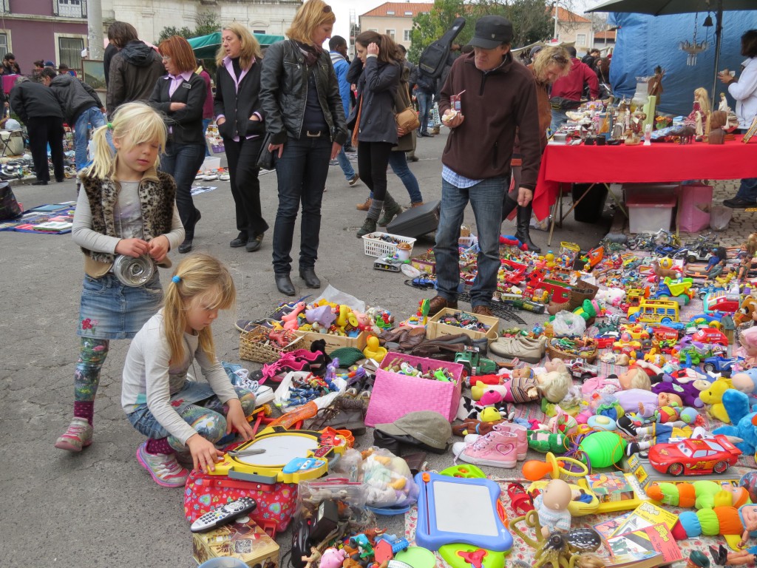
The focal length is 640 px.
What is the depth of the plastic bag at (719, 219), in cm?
715.2
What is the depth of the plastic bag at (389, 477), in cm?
270.3
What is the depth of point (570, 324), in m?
4.461
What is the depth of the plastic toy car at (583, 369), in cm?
396.3
